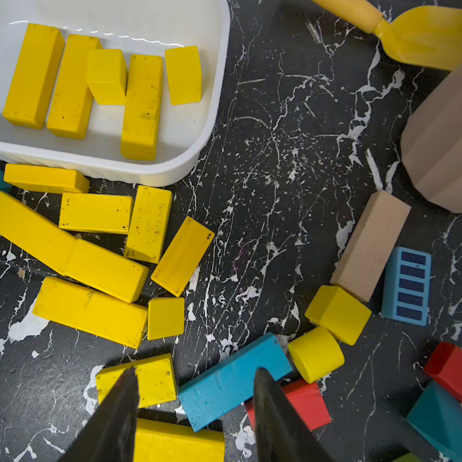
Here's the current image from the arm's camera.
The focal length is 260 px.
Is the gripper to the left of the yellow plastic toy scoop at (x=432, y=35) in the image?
Yes
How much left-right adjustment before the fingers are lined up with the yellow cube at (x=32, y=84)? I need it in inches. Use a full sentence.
The left/right gap between the gripper fingers and the yellow cube at (x=32, y=84) measures 6.0 inches left.
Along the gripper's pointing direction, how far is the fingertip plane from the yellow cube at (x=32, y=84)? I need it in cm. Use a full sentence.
Looking down the gripper's axis, the fingertips are behind the yellow cube at (x=32, y=84) by 20.3 centimeters.
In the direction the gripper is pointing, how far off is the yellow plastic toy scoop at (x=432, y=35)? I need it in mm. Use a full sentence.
In the pointing direction, the distance still to close between the jaws and the yellow plastic toy scoop at (x=432, y=35) is 247 millimeters.
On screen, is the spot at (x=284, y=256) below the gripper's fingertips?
No.
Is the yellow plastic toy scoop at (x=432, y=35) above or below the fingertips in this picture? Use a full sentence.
In the picture, the yellow plastic toy scoop at (x=432, y=35) is above the fingertips.
